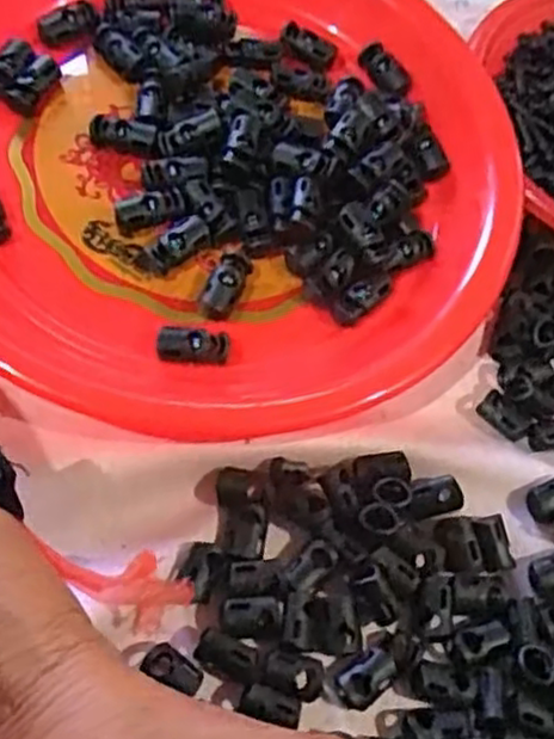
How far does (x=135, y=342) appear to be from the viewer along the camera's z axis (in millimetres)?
312

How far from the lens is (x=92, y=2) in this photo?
0.376 metres

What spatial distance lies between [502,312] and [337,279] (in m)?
0.072

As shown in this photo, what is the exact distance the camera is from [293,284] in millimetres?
337

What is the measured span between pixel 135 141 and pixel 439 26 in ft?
0.496

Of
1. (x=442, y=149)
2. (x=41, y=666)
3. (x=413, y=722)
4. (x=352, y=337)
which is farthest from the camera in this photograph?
(x=442, y=149)

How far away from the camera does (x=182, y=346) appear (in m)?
0.309

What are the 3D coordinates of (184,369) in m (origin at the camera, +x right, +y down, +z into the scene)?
(-0.035, 0.000, 0.307)

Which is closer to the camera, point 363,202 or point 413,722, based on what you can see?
point 413,722

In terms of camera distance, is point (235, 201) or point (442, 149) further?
point (442, 149)

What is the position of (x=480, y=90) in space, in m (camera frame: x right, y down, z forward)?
(0.091, -0.124, 0.379)

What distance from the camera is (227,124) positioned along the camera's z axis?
344 mm

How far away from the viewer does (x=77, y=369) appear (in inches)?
11.93

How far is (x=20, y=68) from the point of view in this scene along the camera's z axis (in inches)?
13.78

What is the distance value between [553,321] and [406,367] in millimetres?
72

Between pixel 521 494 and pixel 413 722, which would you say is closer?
pixel 413 722

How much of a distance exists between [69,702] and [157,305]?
0.172m

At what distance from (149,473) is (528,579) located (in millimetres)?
140

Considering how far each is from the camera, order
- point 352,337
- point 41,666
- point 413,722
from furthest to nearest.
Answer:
point 352,337 → point 413,722 → point 41,666

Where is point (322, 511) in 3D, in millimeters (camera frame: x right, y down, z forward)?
(16, 50, 285)

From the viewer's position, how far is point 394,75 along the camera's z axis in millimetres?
384

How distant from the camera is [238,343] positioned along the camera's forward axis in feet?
1.044

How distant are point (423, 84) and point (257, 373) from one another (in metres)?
0.164
